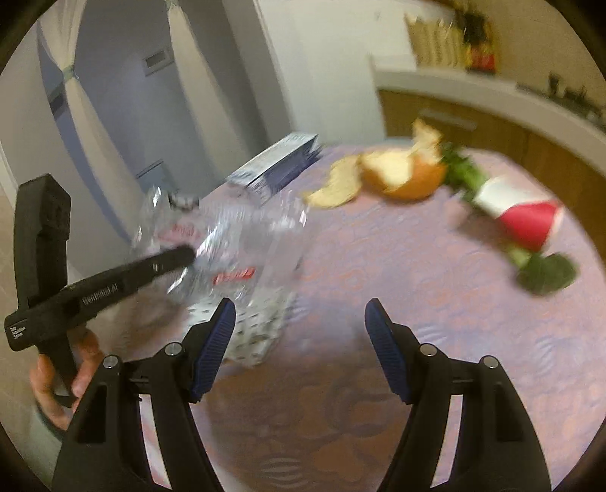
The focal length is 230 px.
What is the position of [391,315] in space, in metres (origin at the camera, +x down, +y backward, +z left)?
(0.046, -0.144, -0.060)

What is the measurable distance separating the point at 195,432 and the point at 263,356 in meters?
0.106

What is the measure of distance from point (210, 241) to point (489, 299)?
0.729 feet

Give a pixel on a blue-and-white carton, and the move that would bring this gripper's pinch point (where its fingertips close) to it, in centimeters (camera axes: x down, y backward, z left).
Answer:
(280, 163), offset (-14.2, -14.9, 2.7)

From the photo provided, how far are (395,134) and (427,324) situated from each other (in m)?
0.559

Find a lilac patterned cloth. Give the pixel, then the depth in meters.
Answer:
[379, 246], 0.188 meters

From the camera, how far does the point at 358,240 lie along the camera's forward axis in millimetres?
200

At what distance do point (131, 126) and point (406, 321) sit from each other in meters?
1.989

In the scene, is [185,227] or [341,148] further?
[341,148]

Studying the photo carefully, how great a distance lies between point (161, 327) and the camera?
0.609 feet

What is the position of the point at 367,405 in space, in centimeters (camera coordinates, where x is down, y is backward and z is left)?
(9.0, -10.7, -3.8)

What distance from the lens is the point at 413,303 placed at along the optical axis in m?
0.144

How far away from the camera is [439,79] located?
0.296m

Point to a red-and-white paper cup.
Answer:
(519, 212)

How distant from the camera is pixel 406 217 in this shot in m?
0.203

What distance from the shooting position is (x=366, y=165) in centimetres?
21.1

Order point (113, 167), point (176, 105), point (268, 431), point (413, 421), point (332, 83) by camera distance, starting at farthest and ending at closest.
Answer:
point (176, 105)
point (113, 167)
point (332, 83)
point (268, 431)
point (413, 421)

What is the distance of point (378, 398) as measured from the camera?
0.356ft

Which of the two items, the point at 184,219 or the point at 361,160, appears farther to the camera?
the point at 361,160

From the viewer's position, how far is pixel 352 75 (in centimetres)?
43.6
